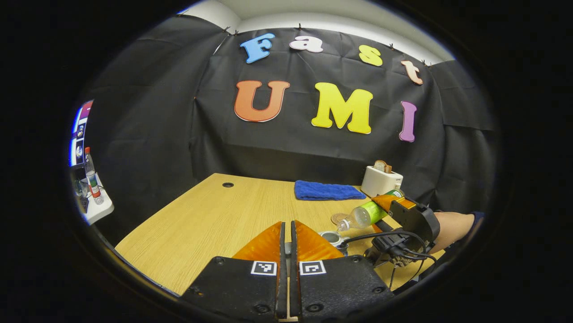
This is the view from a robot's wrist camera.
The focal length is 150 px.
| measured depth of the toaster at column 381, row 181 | 52.9 cm |
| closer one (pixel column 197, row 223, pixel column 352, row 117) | pixel column 197, row 223 |
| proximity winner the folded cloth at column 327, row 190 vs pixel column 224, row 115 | the folded cloth at column 327, row 190 |
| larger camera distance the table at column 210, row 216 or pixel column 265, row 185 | pixel column 265, row 185 |
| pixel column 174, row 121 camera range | 56.4 cm |
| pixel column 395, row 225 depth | 34.9 cm |
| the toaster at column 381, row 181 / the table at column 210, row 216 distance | 67.4 cm |
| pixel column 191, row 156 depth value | 72.0 cm |
